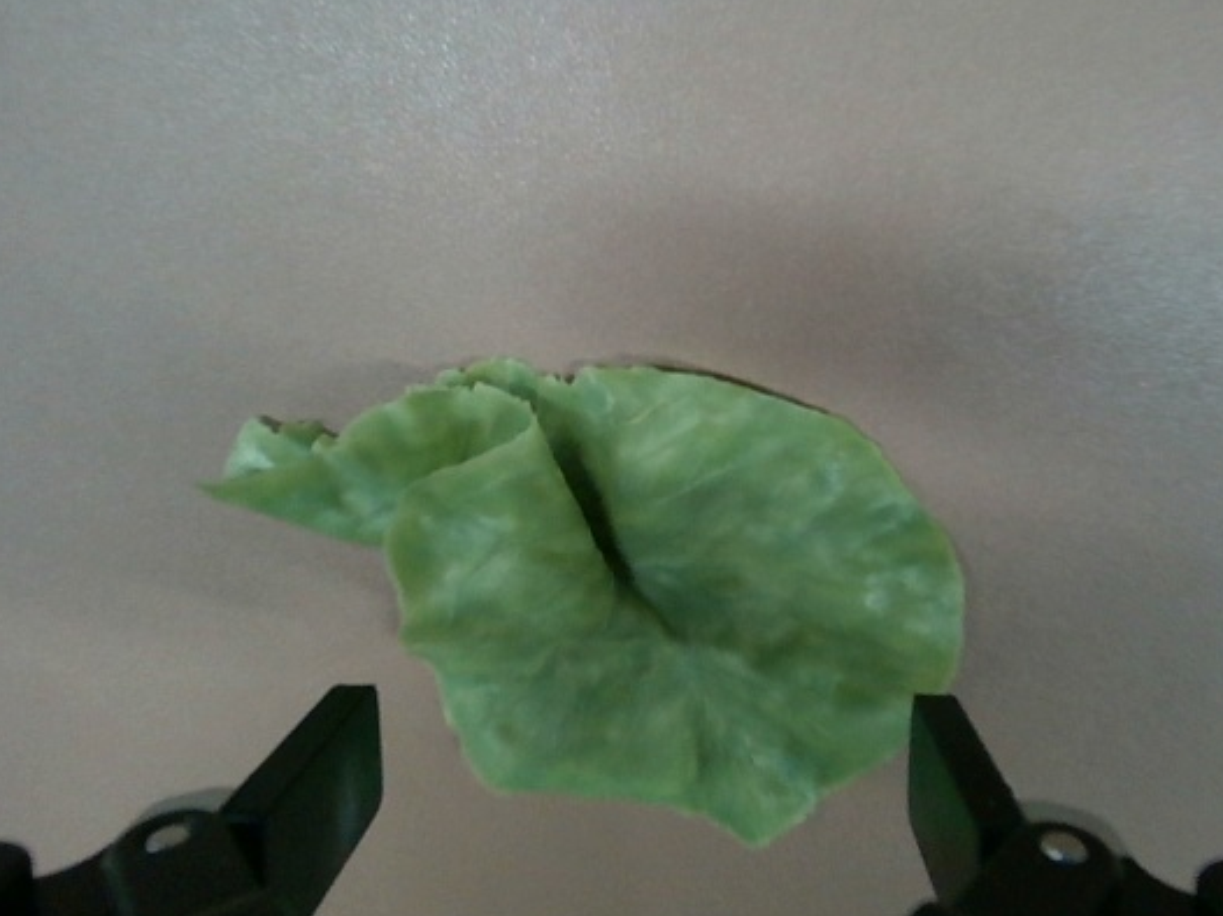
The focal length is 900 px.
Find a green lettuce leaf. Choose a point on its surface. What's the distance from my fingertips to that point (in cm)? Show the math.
Where the fingertips would meet: at (646, 736), depth ≈ 16.4 cm
Green lettuce leaf: at (677, 594), depth ≈ 18.7 cm
Ahead = object depth - fingertip depth = 18.7 - 16.4 = 2.3 cm
Right of the fingertips ≈ 0.5 cm
Down from the fingertips ≈ -2.1 cm
Straight-line distance = √(ahead² + right² + down²) = √(2.3² + 0.5² + (-2.1)²) = 3.2 cm
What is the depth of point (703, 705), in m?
0.19
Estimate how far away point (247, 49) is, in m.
0.17
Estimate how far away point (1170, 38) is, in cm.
16.0
